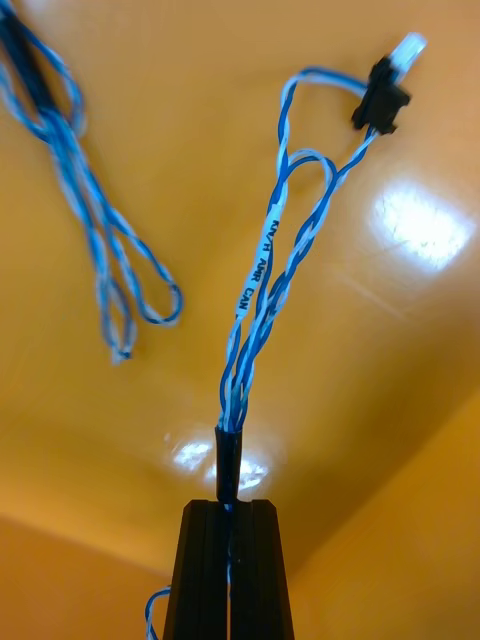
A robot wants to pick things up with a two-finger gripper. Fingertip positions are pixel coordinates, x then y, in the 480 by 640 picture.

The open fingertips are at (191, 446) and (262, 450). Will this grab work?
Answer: No

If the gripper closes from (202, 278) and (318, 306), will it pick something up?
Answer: No

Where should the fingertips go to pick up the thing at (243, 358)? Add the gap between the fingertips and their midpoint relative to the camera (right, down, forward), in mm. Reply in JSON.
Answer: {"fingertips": [[224, 454], [256, 282]], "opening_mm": 58, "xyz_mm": [2, 17, 115]}

